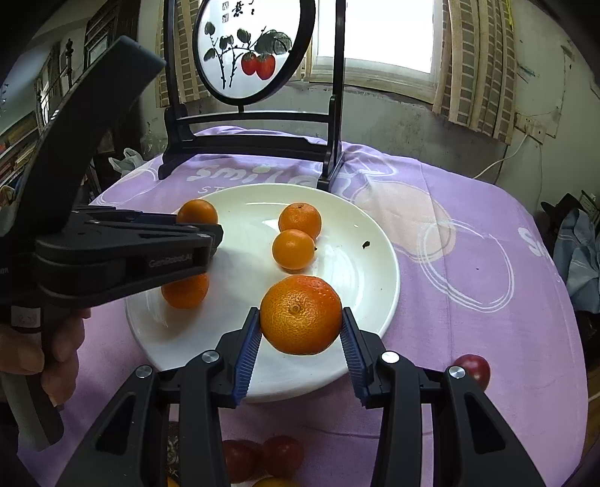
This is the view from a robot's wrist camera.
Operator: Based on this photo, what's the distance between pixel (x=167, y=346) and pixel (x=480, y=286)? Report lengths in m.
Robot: 0.311 m.
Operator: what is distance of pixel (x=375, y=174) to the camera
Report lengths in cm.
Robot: 36.4 cm.
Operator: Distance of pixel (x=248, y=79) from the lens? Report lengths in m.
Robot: 0.287 m.
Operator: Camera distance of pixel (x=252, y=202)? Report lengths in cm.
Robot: 28.6 cm.
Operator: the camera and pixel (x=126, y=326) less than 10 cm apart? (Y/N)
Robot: N.
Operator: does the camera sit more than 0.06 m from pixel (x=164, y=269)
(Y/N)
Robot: Y.
